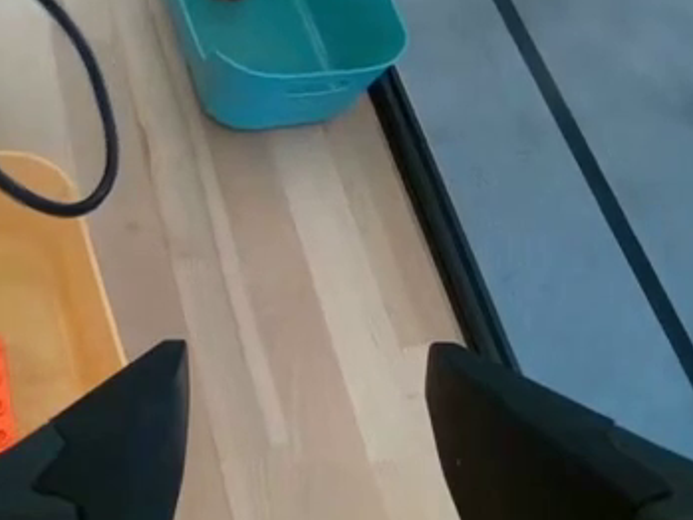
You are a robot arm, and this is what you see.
Prompt: depth of the point at (382, 306)
Response: 461 millimetres

Prompt: How far back from the lens is the point at (306, 312)?
Response: 435 millimetres

Prompt: Depth of the point at (652, 346) minus depth of the point at (328, 207)?
Response: 1321 millimetres

Prompt: The point at (16, 479) closer than the point at (459, 185)? Write 1 for yes and 0 for no.
Response: 1

Prompt: How much distance lies between the point at (652, 346) and the point at (382, 306), point to point?
Response: 1557 millimetres

Prompt: Give the depth of the point at (290, 384) relative to the camera.
Response: 409 millimetres

Prompt: Next, the distance between the point at (328, 207) and the point at (306, 312).
Response: 87 millimetres

Prompt: how far is the point at (16, 479) from the point at (459, 185) in real life
Response: 1729 millimetres

